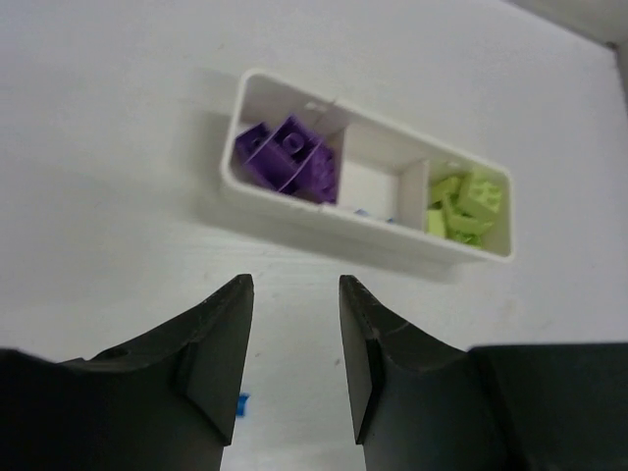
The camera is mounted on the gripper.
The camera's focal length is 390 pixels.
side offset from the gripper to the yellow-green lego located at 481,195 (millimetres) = right by 156
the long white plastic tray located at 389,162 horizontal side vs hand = right
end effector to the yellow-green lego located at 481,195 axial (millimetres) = 168
